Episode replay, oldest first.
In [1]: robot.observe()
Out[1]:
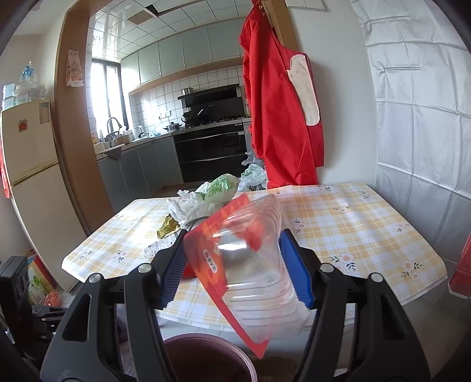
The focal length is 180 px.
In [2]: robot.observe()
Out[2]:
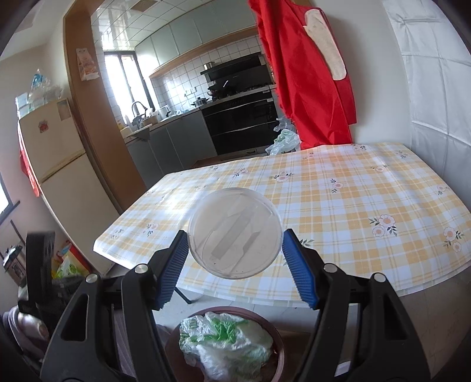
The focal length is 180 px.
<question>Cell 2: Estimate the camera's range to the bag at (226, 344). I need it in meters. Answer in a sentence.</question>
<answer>In camera coordinates, the bag at (226, 344) has a depth of 0.23 m.</answer>
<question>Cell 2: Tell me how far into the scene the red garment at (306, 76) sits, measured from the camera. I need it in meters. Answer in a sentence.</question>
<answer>The red garment at (306, 76) has a depth from the camera of 0.52 m.</answer>
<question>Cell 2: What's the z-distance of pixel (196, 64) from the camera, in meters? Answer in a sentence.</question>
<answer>Relative to the camera, pixel (196, 64) sits at a depth of 2.29 m.</answer>
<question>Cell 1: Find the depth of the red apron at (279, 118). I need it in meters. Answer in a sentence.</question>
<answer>From where the picture was taken, the red apron at (279, 118) is about 0.65 m away.</answer>
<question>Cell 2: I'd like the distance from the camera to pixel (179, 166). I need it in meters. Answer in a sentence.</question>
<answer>Pixel (179, 166) sits 2.16 m from the camera.</answer>
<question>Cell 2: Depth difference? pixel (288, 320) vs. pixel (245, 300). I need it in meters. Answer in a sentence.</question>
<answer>Measured from the camera, pixel (288, 320) sits behind pixel (245, 300) by 0.30 m.</answer>
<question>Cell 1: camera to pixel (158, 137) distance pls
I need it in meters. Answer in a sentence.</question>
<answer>The z-distance from the camera to pixel (158, 137) is 2.17 m.</answer>
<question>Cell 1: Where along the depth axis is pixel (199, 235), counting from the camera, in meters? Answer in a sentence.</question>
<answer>The depth of pixel (199, 235) is 0.12 m.</answer>
